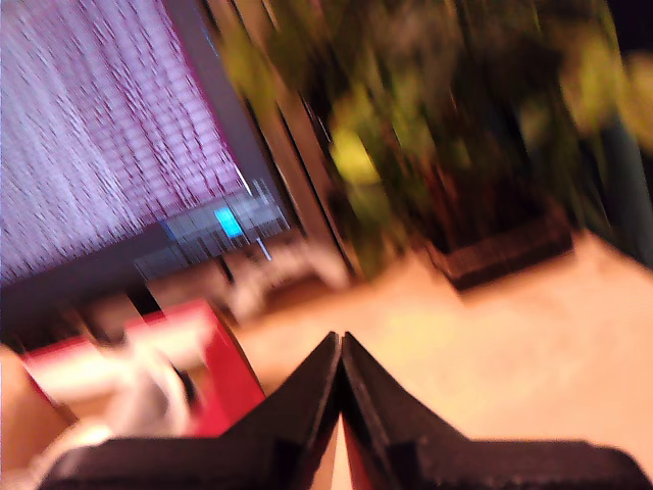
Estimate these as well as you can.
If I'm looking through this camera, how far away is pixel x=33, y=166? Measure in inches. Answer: 18.4 inches
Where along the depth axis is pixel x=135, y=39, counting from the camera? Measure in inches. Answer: 16.3 inches
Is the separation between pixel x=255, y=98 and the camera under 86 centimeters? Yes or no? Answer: yes
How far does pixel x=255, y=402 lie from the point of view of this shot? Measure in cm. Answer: 40.6 centimeters
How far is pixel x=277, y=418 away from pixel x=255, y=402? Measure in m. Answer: 0.343 meters
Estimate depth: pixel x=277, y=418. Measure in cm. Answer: 8.5 centimeters
